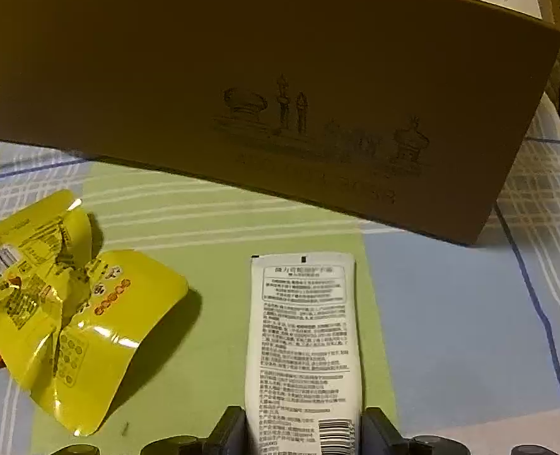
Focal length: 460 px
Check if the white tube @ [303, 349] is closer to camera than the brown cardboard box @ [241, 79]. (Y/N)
Y
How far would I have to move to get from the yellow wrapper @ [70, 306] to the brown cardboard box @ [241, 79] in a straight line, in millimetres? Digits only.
115
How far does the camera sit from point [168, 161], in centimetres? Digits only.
24.7
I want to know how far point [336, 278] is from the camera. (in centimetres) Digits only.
18.3
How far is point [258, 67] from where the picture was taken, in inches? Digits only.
7.1
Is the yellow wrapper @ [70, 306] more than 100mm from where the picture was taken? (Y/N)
Y
